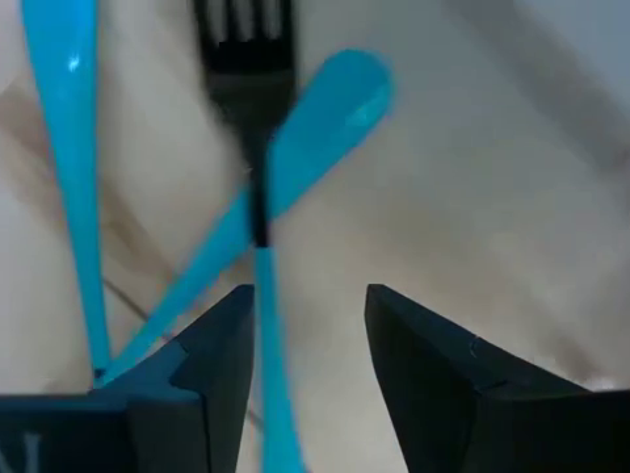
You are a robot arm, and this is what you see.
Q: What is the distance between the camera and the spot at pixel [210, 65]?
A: The spot at pixel [210, 65] sits about 0.110 m away.
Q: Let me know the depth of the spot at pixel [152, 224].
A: 0.118 m.
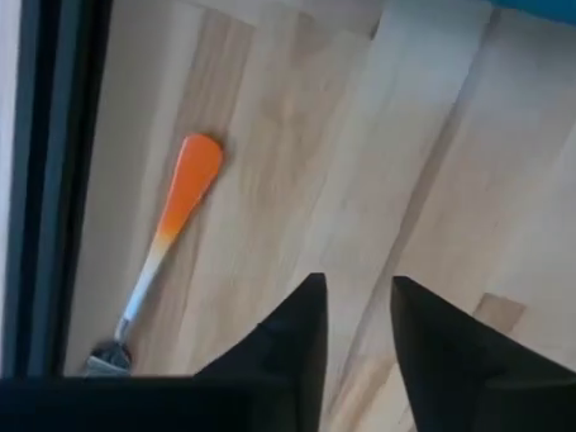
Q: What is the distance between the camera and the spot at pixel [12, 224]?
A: The spot at pixel [12, 224] sits about 0.176 m away.
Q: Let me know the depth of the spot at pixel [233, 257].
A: 0.189 m.
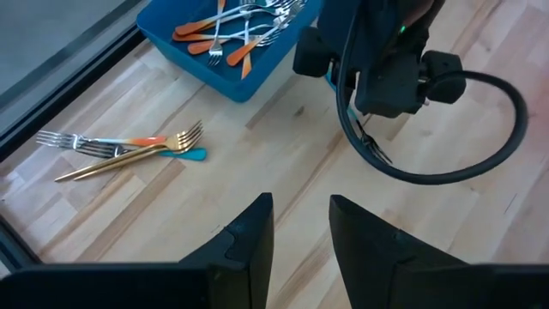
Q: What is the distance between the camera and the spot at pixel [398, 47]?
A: The spot at pixel [398, 47] sits about 0.257 m away.
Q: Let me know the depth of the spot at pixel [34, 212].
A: 0.366 m.
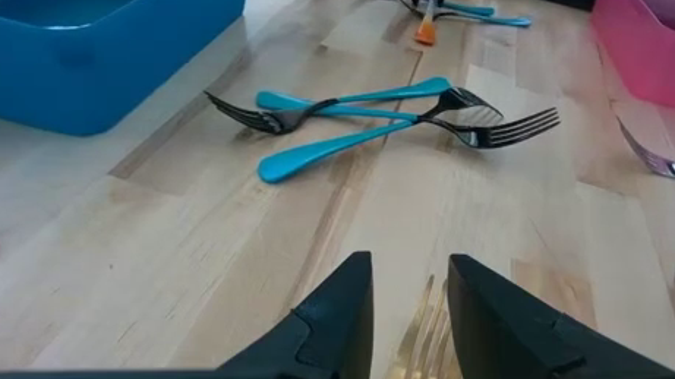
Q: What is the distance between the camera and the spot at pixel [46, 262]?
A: The spot at pixel [46, 262] sits about 0.214 m away.
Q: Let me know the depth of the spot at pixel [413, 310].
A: 0.217 m.
